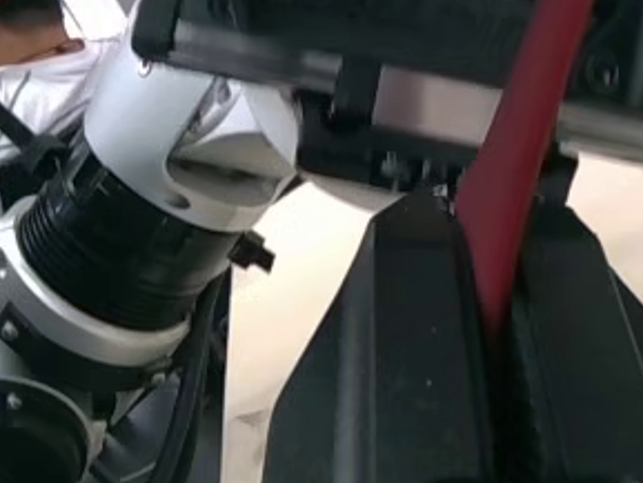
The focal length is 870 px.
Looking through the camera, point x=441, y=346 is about 6.5cm away.
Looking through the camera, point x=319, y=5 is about 11.3cm away.
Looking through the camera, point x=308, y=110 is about 12.1cm away.
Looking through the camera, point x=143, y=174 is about 23.4cm away.
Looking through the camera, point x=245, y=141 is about 21.6cm away.
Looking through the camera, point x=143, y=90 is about 22.6cm away.
